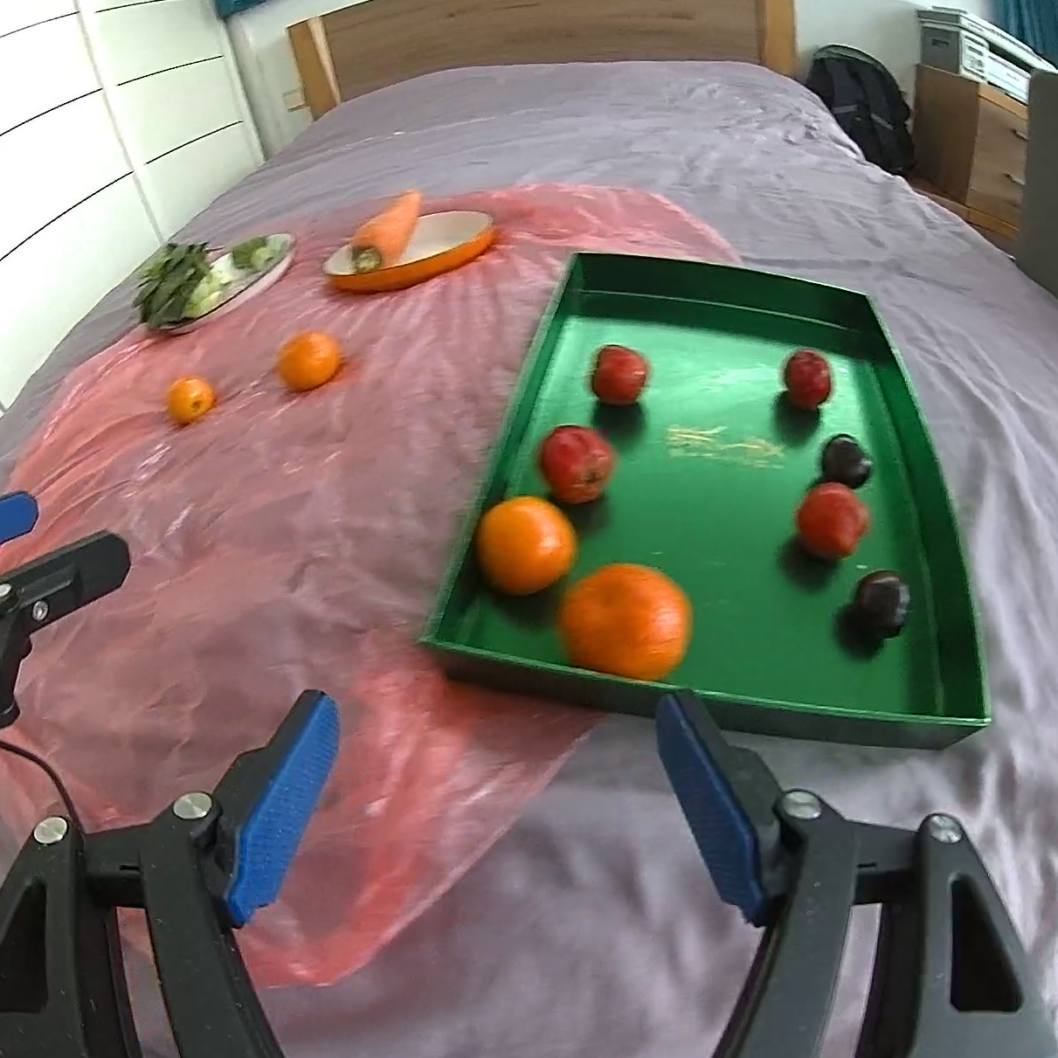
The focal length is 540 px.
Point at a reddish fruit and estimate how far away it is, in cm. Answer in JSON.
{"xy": [573, 459], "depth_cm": 22.7}
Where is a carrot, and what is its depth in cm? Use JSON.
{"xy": [379, 242], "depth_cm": 41.9}
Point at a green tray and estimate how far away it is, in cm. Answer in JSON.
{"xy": [719, 463], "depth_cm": 24.6}
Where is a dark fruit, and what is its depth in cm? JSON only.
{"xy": [879, 609], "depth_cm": 17.5}
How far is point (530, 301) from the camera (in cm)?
34.3
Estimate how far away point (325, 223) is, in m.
0.55
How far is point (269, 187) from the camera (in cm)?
82.4
